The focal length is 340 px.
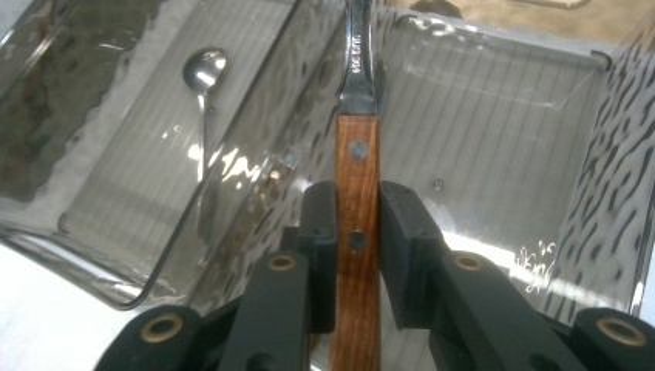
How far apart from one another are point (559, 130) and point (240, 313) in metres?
0.239

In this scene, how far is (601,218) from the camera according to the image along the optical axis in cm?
16.2

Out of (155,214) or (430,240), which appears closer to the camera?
(430,240)

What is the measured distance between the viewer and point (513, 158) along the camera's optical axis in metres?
0.216

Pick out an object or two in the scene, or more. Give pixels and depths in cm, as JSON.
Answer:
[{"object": "spoon", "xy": [203, 73], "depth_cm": 27.6}, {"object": "steel utensil", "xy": [356, 73], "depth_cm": 8.8}]

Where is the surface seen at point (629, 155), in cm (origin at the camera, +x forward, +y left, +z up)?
(16.0, -14.6, 1.4)

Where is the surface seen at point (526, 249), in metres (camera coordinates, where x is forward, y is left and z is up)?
(0.197, -0.117, -0.038)

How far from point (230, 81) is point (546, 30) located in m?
0.239

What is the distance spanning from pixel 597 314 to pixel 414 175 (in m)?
0.168

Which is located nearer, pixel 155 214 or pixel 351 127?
pixel 351 127

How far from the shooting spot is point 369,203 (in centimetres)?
8.4

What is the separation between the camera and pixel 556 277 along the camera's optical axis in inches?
7.22

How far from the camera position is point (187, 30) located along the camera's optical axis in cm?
30.1

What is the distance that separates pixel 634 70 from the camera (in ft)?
0.634

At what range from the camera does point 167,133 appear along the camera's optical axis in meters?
0.267

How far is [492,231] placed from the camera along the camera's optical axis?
0.203 metres

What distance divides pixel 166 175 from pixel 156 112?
60 millimetres

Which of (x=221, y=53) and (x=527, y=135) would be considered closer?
(x=527, y=135)
